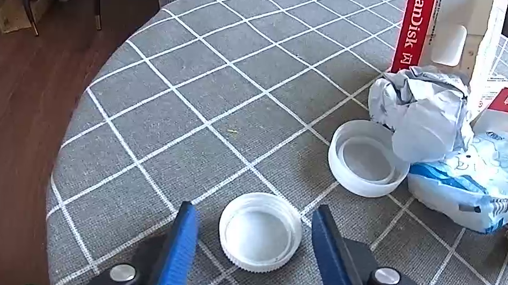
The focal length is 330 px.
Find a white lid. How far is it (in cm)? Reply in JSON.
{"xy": [260, 239], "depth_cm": 12.5}
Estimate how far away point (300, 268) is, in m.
0.119
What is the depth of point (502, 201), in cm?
10.0
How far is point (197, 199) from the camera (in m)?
0.136
